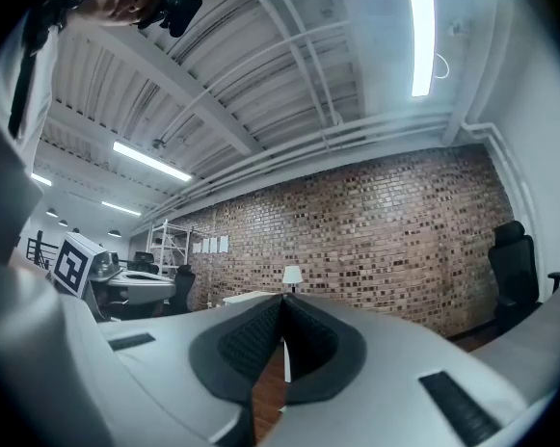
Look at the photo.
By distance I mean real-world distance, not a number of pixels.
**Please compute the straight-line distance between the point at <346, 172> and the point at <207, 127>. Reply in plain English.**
1.99 m or so.

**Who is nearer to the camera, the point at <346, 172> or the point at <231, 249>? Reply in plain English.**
The point at <346, 172>, I think.

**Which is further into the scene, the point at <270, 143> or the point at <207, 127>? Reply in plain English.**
The more distant is the point at <270, 143>.

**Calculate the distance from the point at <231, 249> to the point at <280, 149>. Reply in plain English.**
Roughly 1.70 m in a straight line.

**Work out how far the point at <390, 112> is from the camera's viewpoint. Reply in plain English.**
About 1.19 m.

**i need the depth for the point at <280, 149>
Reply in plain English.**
That's 1.68 m.

